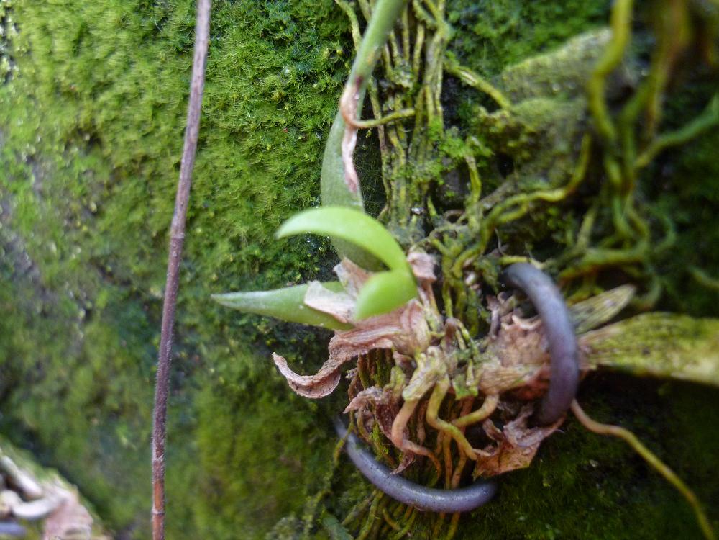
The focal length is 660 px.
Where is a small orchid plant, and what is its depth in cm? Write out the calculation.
Pixel: (351, 297)
Edges: (215, 299), (433, 269)
Span in pixels = sqrt((433 - 215)^2 + (299 - 269)^2) = 220 px
Real span ≈ 2.9 cm
Depth = focal length * real span / span in pixels = 660 * 2.9 / 220 = 8.7 cm
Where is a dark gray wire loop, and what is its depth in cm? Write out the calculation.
Pixel: (413, 489)
Edges: (337, 434), (478, 506)
Span in pixels = sqrt((478 - 337)^2 + (506 - 434)^2) = 158 px
Real span ≈ 2.2 cm
Depth = focal length * real span / span in pixels = 660 * 2.2 / 158 = 9.2 cm
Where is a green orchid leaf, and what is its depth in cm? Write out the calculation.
Pixel: (284, 304)
Edges: (212, 296), (351, 326)
Span in pixels = sqrt((351 - 212)^2 + (326 - 296)^2) = 142 px
Real span ≈ 1.9 cm
Depth = focal length * real span / span in pixels = 660 * 1.9 / 142 = 8.8 cm
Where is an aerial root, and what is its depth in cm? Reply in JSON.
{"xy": [406, 441], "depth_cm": 9.1}
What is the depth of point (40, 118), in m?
0.115
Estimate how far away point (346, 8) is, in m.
0.096
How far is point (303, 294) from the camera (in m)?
0.086
